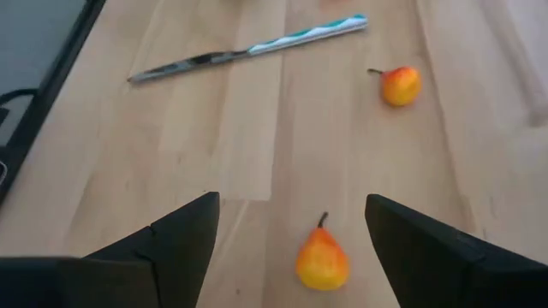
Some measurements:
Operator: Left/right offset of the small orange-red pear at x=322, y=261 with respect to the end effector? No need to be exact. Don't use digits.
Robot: Right two centimetres
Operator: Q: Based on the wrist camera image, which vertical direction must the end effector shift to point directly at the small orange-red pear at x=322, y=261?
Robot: Down
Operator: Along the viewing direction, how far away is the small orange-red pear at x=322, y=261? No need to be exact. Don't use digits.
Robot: Sixteen centimetres
